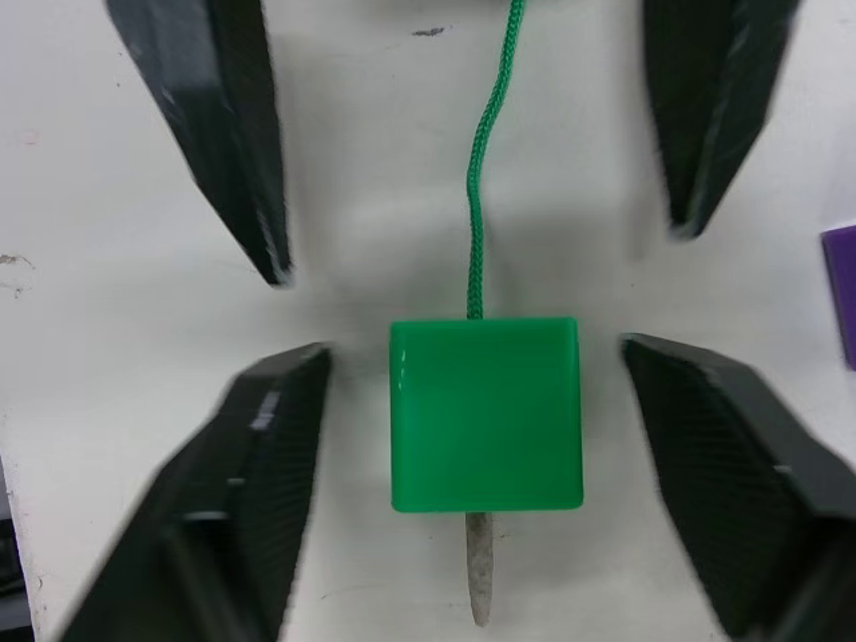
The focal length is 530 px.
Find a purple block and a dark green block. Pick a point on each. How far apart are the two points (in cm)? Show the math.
Purple block: pixel (833, 241), depth ≈ 9.7 cm
Dark green block: pixel (486, 391), depth ≈ 8.6 cm
Offset across the image ≈ 7.2 cm
Depth offset = 9.7 - 8.6 = 1.1 cm
Straight-line distance = √(offset across the image² + depth offset²) = √(7.2² + 1.1²) = 7.3 cm
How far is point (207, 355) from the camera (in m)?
0.102
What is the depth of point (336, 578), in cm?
9.8
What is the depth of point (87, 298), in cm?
10.4
